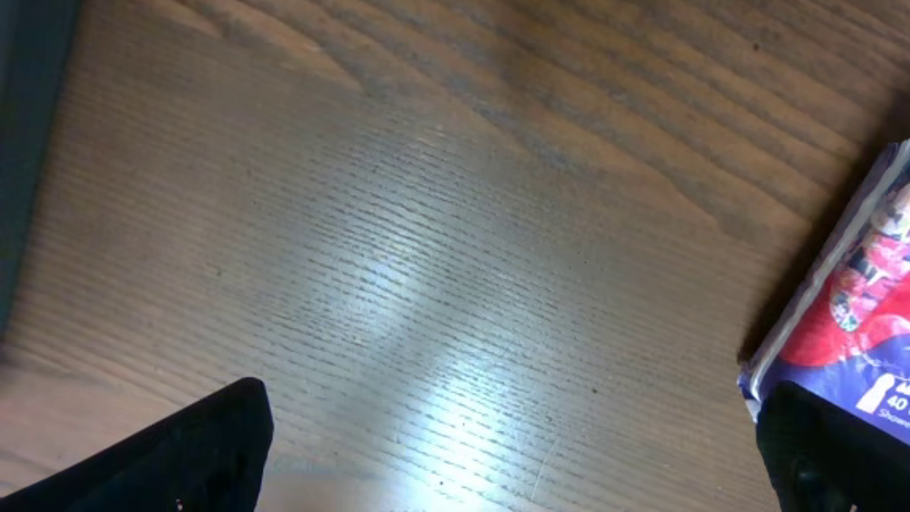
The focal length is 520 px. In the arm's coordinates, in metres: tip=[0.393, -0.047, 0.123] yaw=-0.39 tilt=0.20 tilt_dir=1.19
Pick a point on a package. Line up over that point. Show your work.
Package: at (890, 338)
Where the gripper would land: (509, 226)
Offset right in the image ≈ 0.132 m
Offset up in the image ≈ -0.025 m
Image right, in the arm's axes = (cos(yaw), sin(yaw)) = (cos(-0.39), sin(-0.39)) = (0.925, -0.380)
Image up, in the arm's axes = (-sin(yaw), cos(yaw)) = (0.380, 0.925)
Move = offset right × image right + offset up × image up = 0.132 × (0.925, -0.380) + (-0.025) × (0.380, 0.925) = (0.113, -0.073) m
Goal = tip + move = (0.393, -0.047) + (0.113, -0.073) = (0.506, -0.120) m
Length of the move = √(0.113² + (-0.073)²) = 0.135 m
Lined up before moving (within 0.02 m)? 0.135 ≥ 0.02, so no
